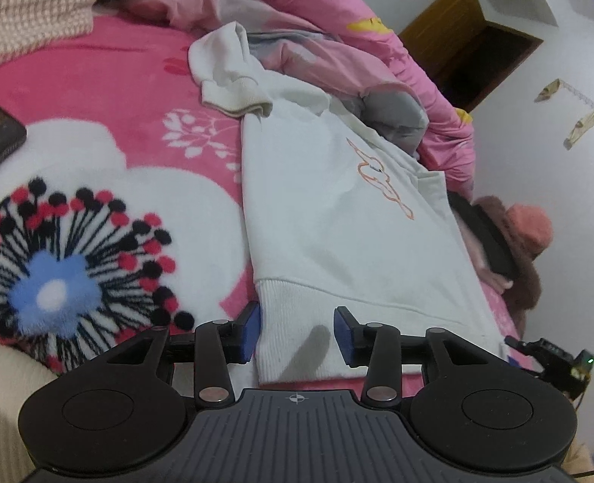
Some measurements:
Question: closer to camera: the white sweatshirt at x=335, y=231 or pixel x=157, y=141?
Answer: pixel x=157, y=141

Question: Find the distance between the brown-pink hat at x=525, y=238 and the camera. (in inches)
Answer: 27.7 in

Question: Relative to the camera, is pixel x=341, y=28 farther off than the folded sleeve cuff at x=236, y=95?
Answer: yes

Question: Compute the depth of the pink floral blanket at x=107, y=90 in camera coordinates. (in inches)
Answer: 7.0 in

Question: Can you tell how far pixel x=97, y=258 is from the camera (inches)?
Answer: 4.3 in

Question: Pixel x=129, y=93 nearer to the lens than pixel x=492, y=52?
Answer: yes

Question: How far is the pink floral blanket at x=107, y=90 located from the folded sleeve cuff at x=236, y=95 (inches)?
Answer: 5.8 in

